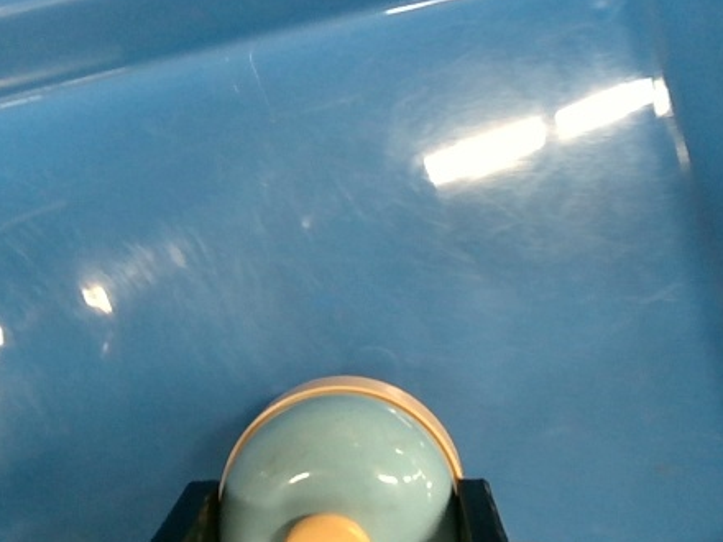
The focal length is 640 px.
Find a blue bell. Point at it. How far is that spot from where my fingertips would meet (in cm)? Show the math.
Where the fingertips would meet: pixel (336, 508), depth ~ 16.4 cm
Blue bell: pixel (337, 532), depth ~ 13.0 cm
Ahead = object depth - fingertip depth = 13.0 - 16.4 = -3.4 cm
Right of the fingertips ~ 0.2 cm
Down from the fingertips ~ -0.7 cm
Straight-line distance = sqrt(ahead**2 + right**2 + down**2) = sqrt((-3.4)**2 + 0.2**2 + (-0.7)**2) = 3.5 cm
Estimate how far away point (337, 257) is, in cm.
19.6
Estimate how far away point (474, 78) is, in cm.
19.9
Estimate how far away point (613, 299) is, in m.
0.201
